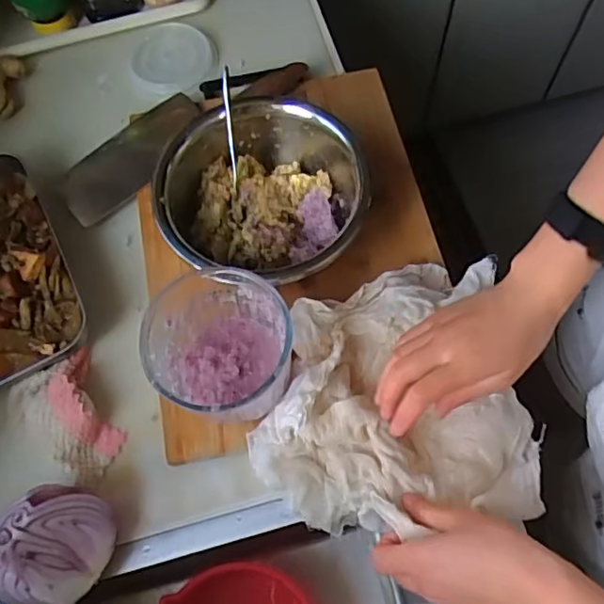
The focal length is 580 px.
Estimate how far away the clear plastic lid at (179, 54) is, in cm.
72.6
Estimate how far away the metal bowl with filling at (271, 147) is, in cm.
57.1
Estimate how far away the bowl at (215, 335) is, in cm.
49.1
